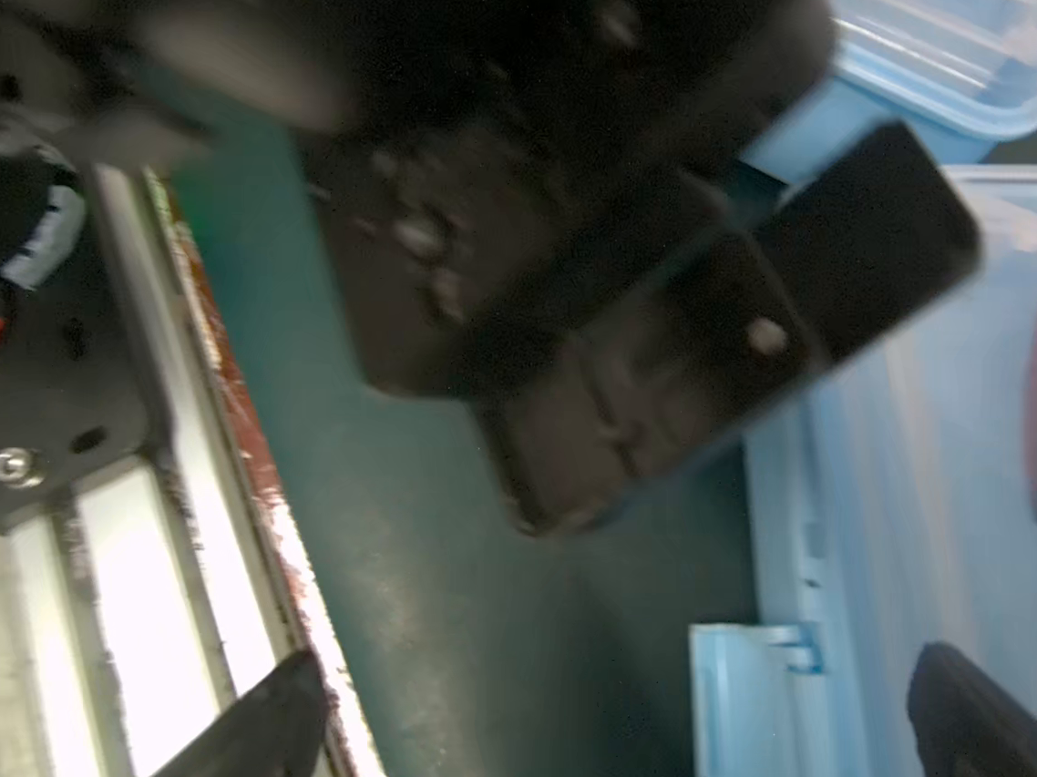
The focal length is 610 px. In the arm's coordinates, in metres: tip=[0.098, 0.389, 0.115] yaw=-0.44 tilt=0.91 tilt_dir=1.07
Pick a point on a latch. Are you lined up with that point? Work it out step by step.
Latch: at (749, 742)
Where the gripper would land if lowered straight down: (573, 678)
Error right in the image ≈ 0.052 m
Error up in the image ≈ -0.015 m
Image right, in the arm's axes = (cos(yaw), sin(yaw)) = (cos(-0.44), sin(-0.44)) = (0.905, -0.426)
Image up, in the arm's axes = (-sin(yaw), cos(yaw)) = (0.426, 0.905)
Move = error right × image right + error up × image up = 0.052 × (0.905, -0.426) + (-0.015) × (0.426, 0.905) = (0.041, -0.036) m
Goal = tip + move = (0.098, 0.389) + (0.041, -0.036) = (0.139, 0.353) m
Distance to move = √(0.041² + (-0.036)²) = 0.055 m
Lined up (within 0.02 m)? 0.055 ≥ 0.02, so no
